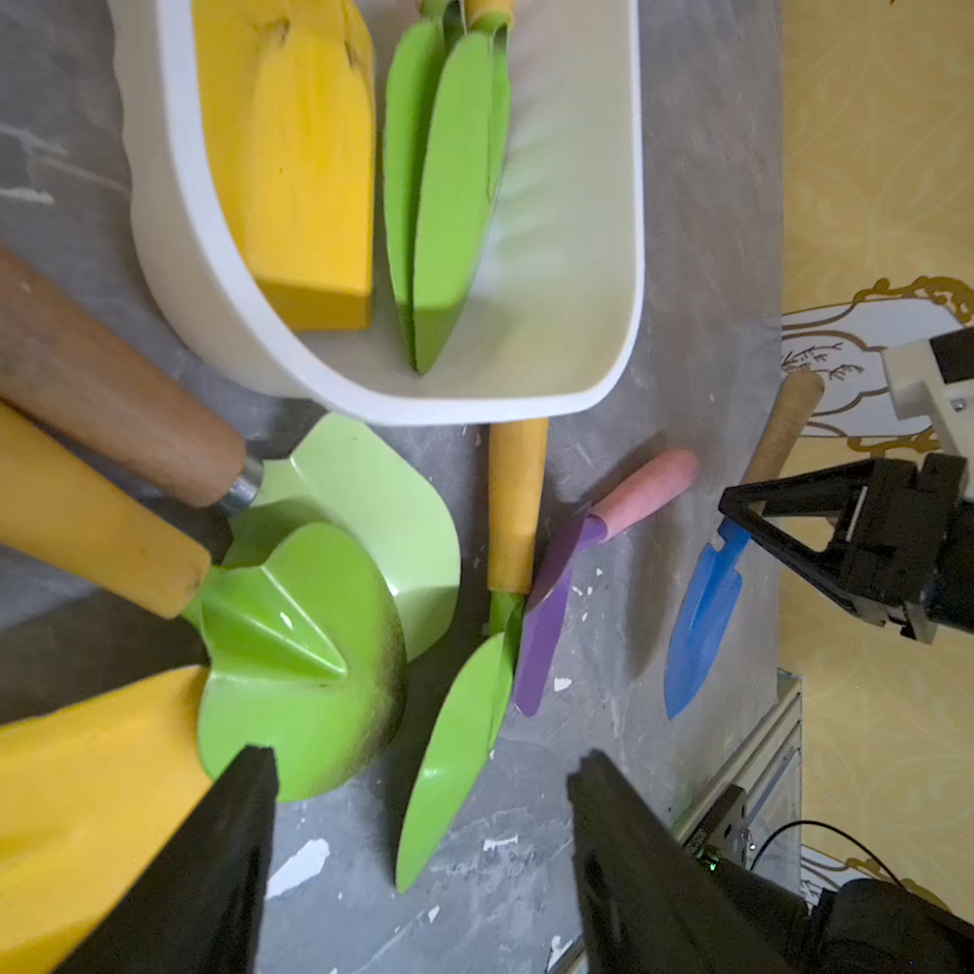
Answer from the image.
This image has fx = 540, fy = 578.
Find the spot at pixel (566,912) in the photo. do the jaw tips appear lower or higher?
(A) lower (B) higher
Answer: (B) higher
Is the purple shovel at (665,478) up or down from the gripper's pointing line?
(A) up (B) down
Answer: (B) down
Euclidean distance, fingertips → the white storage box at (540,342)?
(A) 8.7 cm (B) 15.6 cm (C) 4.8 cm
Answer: (B) 15.6 cm
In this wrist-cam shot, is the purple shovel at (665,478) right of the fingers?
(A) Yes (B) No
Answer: (A) Yes
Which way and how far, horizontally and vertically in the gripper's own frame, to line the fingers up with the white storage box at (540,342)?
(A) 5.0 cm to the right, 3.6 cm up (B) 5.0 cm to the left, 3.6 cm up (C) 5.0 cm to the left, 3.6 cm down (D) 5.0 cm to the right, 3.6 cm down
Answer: (A) 5.0 cm to the right, 3.6 cm up
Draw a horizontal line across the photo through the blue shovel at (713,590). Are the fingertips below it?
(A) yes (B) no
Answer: (A) yes
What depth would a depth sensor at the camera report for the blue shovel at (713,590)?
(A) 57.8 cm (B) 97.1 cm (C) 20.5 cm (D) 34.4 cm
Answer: (D) 34.4 cm
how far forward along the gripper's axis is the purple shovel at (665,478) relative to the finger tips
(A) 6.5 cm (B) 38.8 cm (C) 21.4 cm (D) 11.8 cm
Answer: (C) 21.4 cm
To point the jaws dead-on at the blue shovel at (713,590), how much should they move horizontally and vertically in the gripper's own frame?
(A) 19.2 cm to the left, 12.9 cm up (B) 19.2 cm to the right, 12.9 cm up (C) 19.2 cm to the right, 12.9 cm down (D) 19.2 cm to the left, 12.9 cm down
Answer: (C) 19.2 cm to the right, 12.9 cm down
